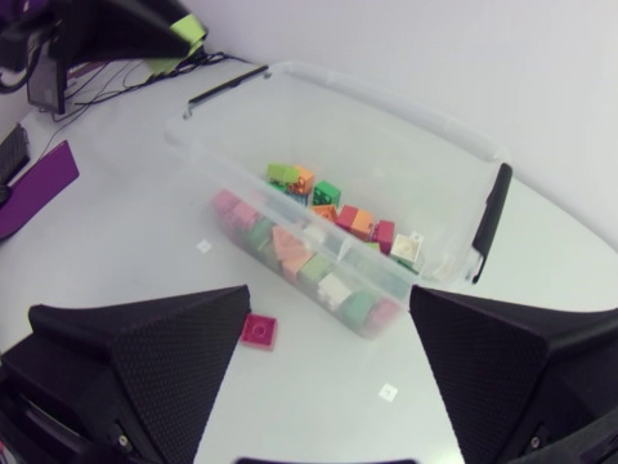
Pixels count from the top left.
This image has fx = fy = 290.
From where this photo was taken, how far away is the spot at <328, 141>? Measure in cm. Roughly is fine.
~35 cm
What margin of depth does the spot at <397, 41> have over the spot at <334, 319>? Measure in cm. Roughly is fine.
~15 cm
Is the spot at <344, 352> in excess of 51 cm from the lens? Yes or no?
No
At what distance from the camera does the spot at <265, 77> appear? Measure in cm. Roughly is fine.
~30 cm
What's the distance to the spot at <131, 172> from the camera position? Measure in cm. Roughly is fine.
~47 cm
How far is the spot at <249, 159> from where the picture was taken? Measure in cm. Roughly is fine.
~35 cm
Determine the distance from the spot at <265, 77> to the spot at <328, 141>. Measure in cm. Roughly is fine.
~11 cm
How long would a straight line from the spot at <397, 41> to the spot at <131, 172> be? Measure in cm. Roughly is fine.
~56 cm
